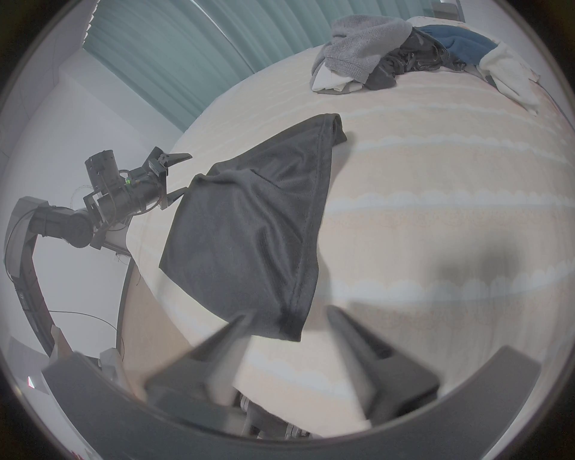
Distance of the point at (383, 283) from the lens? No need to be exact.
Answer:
About 10cm
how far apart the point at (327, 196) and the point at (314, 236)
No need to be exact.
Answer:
About 5cm
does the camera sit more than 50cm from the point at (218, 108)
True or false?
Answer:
True
